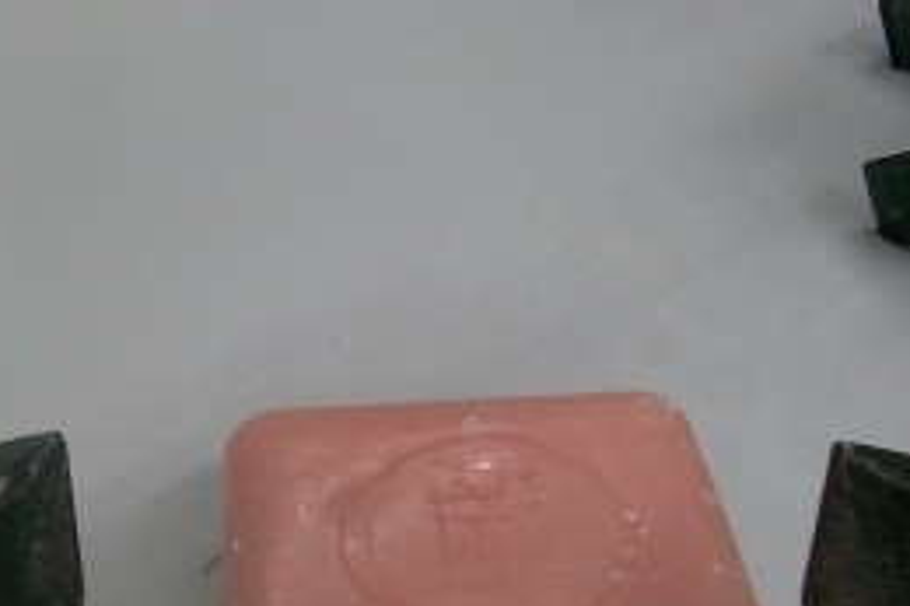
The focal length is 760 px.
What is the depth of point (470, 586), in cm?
10.3
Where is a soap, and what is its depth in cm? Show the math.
Location: (491, 579)
Edge pixels: (225, 601), (741, 554)
Span in pixels = √((741 − 225)² + (601 − 554)²) = 518 px
Real span ≈ 7.4 cm
Depth = focal length × real span / span in pixels = 760 × 7.4 / 518 = 10.9 cm
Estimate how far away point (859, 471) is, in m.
0.08
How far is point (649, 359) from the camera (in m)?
0.16
